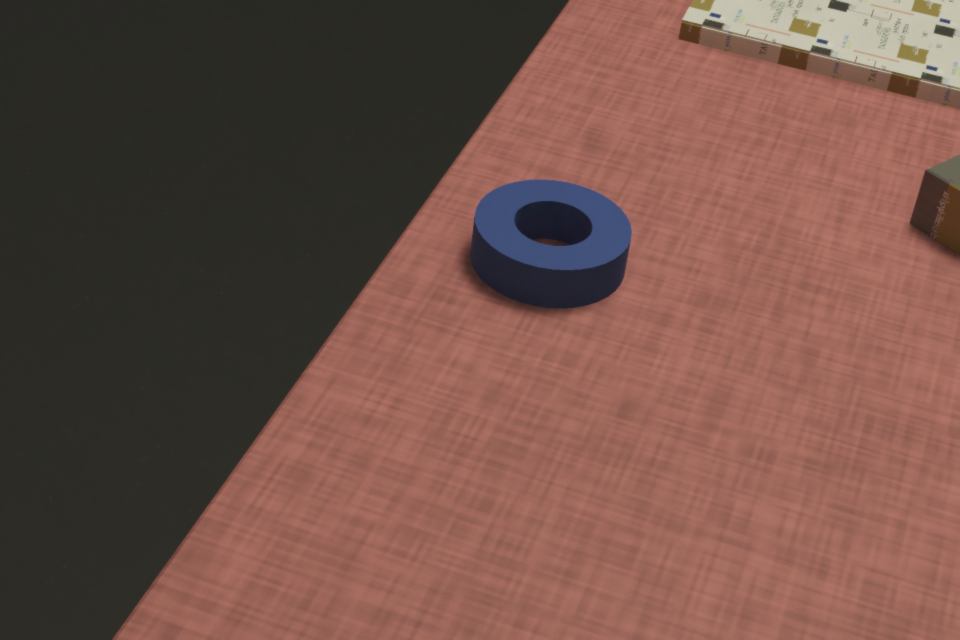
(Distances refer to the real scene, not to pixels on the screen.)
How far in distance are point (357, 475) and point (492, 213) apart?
0.149 metres

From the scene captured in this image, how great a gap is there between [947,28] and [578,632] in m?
0.471

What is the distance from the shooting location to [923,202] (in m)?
0.767

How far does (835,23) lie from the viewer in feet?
2.953

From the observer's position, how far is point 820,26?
0.896 m

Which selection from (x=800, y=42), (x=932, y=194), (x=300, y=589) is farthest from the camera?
(x=800, y=42)

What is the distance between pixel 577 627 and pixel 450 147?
1.584m

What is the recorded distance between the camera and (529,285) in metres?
0.698

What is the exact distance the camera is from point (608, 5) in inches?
35.99

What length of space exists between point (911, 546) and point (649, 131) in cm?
27.2

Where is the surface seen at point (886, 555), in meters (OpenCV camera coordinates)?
(0.140, 0.081, 0.610)

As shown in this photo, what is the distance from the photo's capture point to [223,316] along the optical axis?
1.821m

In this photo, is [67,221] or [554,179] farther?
[67,221]

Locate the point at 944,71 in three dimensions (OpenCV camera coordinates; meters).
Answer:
(0.229, -0.122, 0.871)

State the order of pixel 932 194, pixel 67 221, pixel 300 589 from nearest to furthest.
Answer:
1. pixel 300 589
2. pixel 932 194
3. pixel 67 221

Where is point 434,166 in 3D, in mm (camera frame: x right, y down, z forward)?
(-54, -181, 2086)

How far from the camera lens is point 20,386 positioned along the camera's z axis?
1.704 m

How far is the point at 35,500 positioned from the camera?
1585 mm

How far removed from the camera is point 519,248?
700 millimetres

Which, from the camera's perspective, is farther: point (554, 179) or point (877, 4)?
point (877, 4)

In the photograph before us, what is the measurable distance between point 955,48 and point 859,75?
2.31 inches

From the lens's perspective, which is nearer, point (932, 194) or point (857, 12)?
point (932, 194)

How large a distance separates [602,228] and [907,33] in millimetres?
270
